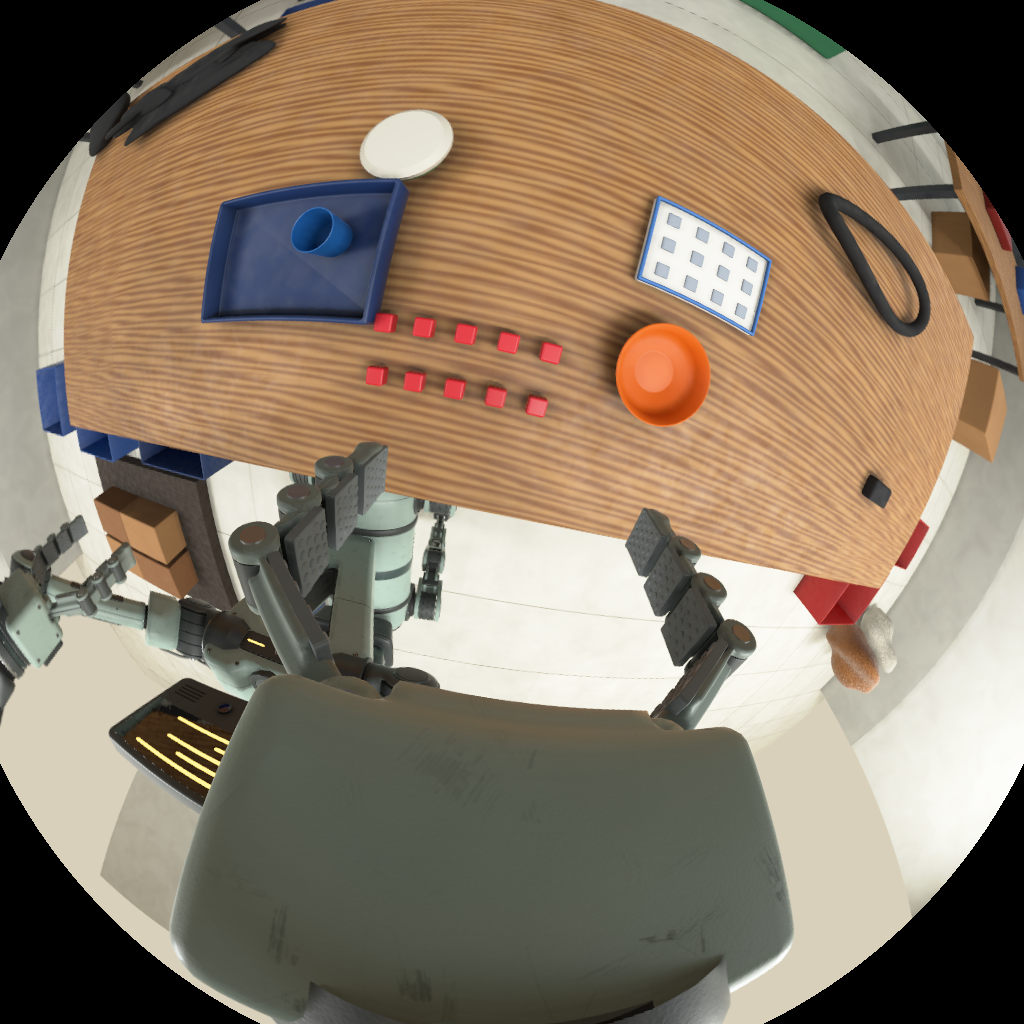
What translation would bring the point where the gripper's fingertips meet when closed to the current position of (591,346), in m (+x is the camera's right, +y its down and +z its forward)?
(0.114, -0.233, 0.299)

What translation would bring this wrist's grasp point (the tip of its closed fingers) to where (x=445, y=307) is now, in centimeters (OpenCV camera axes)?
(-9.5, -28.2, 27.0)

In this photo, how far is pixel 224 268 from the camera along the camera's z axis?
33.4 cm

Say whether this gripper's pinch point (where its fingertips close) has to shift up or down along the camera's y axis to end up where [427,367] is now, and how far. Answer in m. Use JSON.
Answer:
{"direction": "up", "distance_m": 0.205}

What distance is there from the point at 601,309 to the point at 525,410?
189 mm

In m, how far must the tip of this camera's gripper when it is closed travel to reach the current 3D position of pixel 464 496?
0.424

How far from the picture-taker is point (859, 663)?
1.452 m

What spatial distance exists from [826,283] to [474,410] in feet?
2.372

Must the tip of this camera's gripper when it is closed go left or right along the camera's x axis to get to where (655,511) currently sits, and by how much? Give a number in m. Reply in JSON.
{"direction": "right", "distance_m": 0.064}

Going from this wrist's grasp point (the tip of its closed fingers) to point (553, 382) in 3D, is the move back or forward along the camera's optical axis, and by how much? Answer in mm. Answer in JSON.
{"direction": "forward", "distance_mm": 327}

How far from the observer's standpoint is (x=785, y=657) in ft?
7.414

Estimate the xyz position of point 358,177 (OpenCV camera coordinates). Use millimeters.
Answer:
(-229, -500, 301)

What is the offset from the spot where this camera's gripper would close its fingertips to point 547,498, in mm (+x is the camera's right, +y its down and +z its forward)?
(58, -16, 419)

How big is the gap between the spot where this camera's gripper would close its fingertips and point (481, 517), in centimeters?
136.6

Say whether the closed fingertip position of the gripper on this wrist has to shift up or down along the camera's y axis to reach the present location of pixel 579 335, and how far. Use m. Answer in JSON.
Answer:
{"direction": "up", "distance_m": 0.246}

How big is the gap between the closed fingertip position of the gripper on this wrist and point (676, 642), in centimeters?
8.8

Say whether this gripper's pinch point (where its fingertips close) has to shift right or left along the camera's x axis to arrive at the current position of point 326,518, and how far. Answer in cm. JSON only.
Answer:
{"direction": "left", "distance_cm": 6.2}

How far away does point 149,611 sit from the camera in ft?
1.033

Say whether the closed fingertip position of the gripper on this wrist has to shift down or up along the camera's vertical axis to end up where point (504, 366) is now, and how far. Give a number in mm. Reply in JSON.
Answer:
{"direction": "up", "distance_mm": 203}

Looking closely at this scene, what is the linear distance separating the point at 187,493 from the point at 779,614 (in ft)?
12.973
